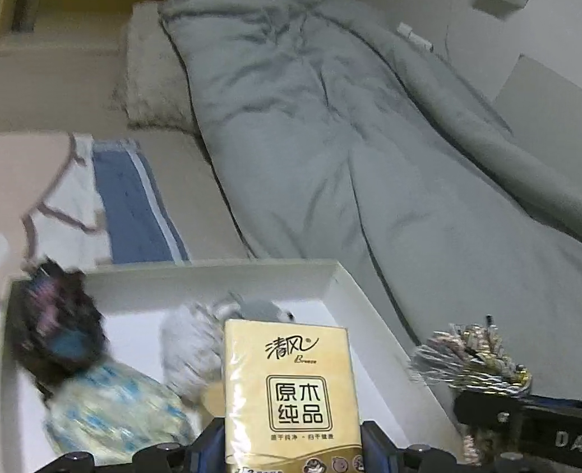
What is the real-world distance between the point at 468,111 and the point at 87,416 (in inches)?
27.55

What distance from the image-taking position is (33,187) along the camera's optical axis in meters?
0.436

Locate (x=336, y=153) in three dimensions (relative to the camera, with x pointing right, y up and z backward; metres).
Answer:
(0.059, 0.111, -0.544)

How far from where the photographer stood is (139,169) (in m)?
0.548

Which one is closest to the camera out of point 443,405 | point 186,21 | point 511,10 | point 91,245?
point 443,405

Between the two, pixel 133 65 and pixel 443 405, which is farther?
pixel 133 65

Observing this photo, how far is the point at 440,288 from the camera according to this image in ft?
1.196

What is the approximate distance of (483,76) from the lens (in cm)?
88.8

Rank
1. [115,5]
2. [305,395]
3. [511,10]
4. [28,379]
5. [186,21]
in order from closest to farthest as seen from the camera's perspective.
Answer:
[305,395], [28,379], [186,21], [511,10], [115,5]

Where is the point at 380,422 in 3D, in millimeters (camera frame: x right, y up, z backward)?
(79, -160, -333)

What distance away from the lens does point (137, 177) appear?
531mm

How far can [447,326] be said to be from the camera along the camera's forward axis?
13.30 inches

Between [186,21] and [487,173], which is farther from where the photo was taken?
[186,21]

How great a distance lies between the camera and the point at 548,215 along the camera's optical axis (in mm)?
578

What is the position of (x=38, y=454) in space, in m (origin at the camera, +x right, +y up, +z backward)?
(-0.171, -0.134, -0.212)

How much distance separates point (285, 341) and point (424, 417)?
22.8 cm

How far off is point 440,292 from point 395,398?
0.343 ft

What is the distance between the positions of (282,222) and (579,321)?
1.137 feet

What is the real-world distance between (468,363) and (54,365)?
0.847 feet

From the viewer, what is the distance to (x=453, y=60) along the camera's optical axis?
0.959 m

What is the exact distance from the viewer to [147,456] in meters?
0.087

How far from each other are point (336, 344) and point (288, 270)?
255 mm

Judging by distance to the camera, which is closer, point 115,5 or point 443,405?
point 443,405
